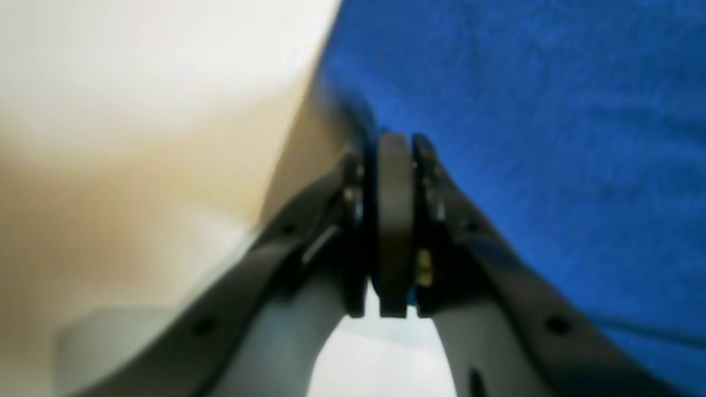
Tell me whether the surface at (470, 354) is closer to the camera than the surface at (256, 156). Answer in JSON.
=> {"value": true}
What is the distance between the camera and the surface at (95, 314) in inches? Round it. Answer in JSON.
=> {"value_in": 8}
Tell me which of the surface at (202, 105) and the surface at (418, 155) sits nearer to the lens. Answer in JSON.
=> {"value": "surface at (418, 155)"}
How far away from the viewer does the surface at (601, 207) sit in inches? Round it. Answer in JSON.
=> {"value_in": 8}
